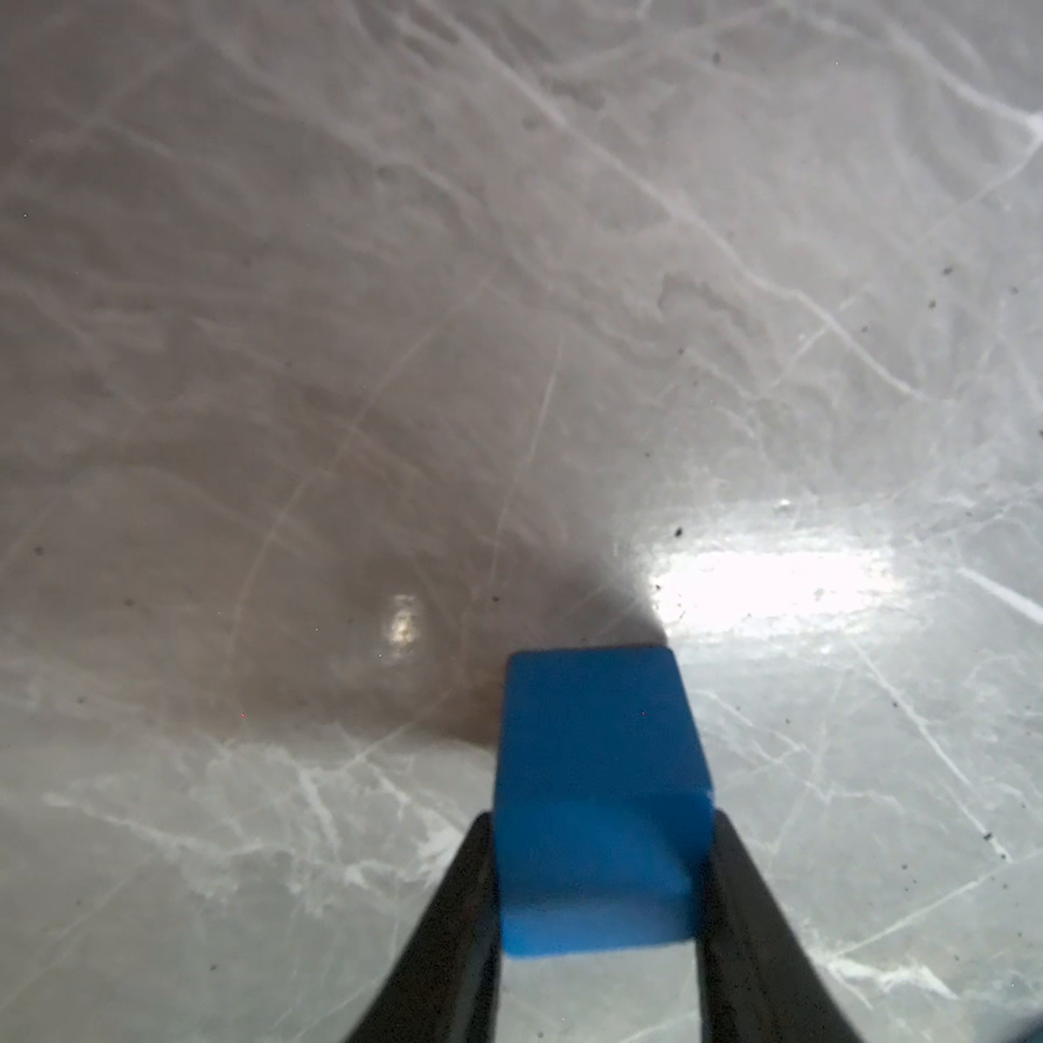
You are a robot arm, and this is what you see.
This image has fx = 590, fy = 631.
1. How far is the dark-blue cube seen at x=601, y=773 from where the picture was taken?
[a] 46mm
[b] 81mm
b
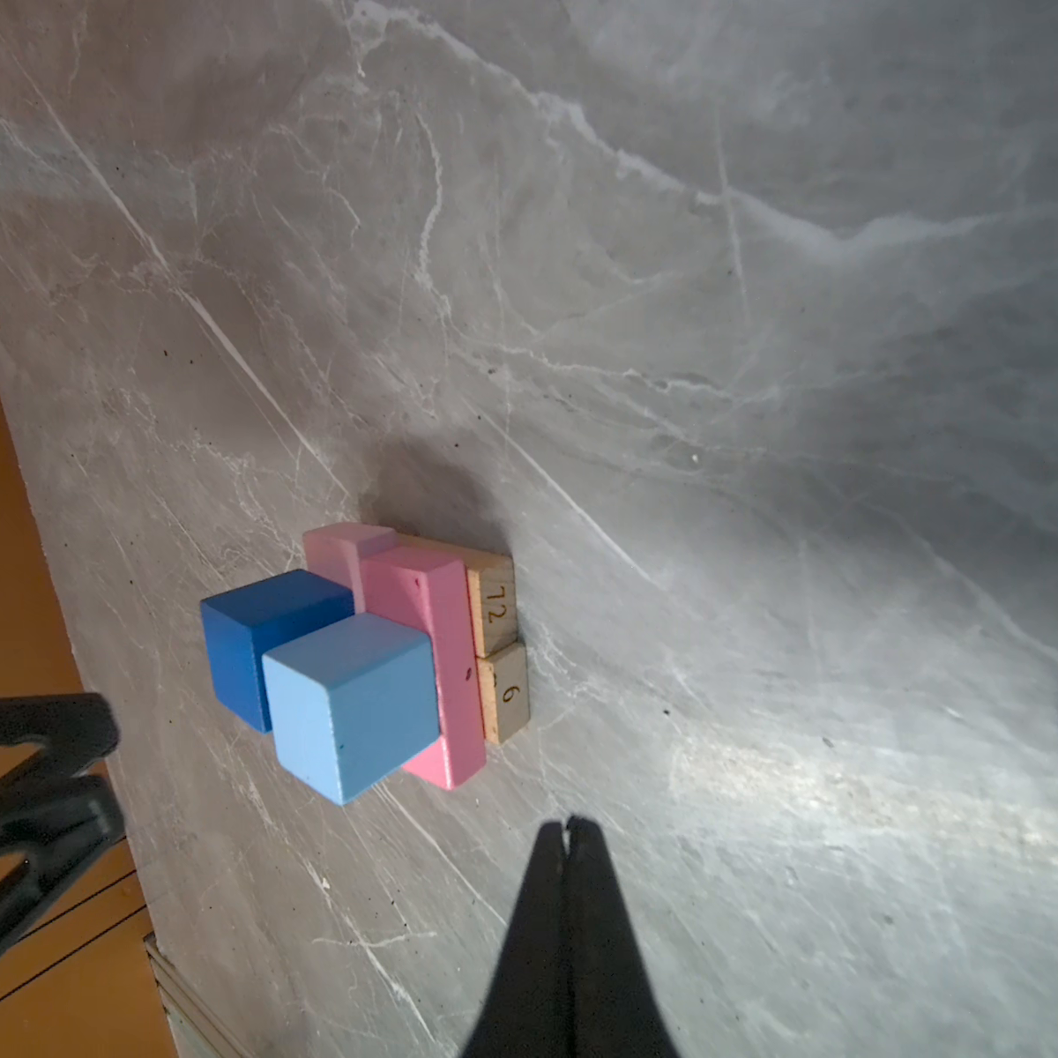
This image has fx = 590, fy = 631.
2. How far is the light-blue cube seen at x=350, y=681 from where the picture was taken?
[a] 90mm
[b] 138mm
b
